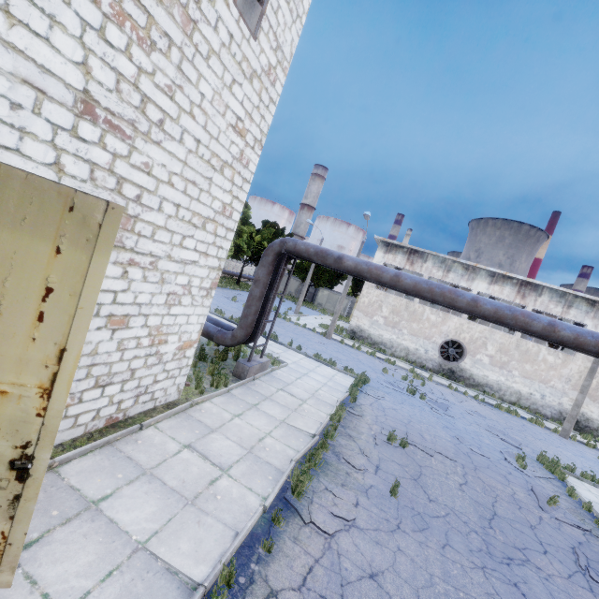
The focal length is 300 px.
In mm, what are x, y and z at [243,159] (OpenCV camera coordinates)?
(-1320, -3318, 7102)

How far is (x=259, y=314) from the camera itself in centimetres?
1175

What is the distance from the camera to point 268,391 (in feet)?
34.6

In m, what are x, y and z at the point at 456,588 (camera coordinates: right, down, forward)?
(2.73, 5.03, 5.22)

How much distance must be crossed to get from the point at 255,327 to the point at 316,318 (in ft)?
78.8

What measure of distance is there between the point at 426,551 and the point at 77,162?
8864 mm

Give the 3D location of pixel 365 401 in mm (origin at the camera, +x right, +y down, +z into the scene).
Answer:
(2892, 4450, 13125)

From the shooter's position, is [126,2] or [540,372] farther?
[540,372]

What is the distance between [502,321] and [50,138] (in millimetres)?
10118

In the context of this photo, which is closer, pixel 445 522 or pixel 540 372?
pixel 445 522

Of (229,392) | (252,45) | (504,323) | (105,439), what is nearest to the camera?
(105,439)

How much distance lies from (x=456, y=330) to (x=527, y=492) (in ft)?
57.5

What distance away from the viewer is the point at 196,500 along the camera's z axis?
514 cm

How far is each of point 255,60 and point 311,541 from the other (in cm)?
934

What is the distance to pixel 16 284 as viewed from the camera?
2.48 meters

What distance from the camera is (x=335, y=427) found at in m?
9.40

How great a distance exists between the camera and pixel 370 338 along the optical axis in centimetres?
2827

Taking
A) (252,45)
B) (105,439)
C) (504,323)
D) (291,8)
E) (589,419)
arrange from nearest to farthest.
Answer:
(105,439)
(252,45)
(291,8)
(504,323)
(589,419)

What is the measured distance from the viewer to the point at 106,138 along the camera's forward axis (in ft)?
14.0

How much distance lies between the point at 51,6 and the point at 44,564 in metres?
6.39

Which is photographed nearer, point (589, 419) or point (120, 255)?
point (120, 255)

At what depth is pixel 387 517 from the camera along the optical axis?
6387 millimetres

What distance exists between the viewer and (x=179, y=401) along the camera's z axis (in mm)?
7977
